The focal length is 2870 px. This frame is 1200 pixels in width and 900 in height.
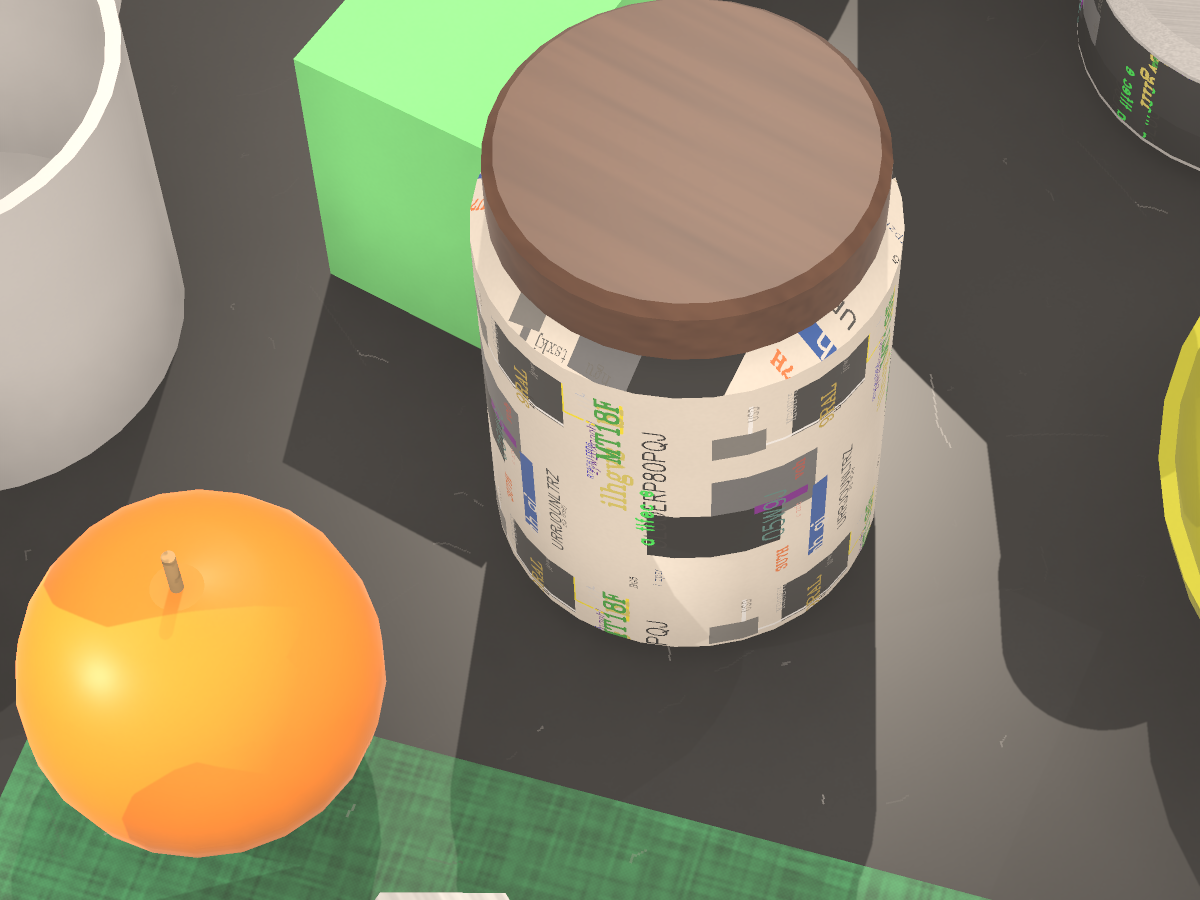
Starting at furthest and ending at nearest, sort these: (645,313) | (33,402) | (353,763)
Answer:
1. (33,402)
2. (353,763)
3. (645,313)

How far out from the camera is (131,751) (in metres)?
0.490

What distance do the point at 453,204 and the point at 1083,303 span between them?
0.137 m

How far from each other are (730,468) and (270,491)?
0.120 m

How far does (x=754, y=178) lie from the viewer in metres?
0.478

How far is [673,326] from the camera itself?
0.466m

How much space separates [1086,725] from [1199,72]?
0.141m

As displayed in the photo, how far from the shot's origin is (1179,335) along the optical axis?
59.3cm

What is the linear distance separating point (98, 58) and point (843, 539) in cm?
17.7

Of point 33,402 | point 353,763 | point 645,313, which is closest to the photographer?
point 645,313

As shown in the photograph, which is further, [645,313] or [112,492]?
[112,492]

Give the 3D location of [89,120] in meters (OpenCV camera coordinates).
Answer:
(-0.094, -0.061, 0.527)

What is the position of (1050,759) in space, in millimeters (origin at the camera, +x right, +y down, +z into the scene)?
(85, 58, 541)

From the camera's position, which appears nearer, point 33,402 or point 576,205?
point 576,205

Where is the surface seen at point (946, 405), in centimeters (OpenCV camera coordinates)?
(7.1, -0.9, 58.5)

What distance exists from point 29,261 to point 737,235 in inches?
5.53

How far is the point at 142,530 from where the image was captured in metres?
0.504

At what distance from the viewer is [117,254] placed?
1.814 feet

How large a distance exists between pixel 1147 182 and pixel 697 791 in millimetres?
175

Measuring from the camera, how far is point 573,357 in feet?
1.578

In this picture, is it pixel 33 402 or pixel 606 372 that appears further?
pixel 33 402

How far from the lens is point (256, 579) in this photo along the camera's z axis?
49.7 centimetres

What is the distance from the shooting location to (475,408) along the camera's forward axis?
1.929ft
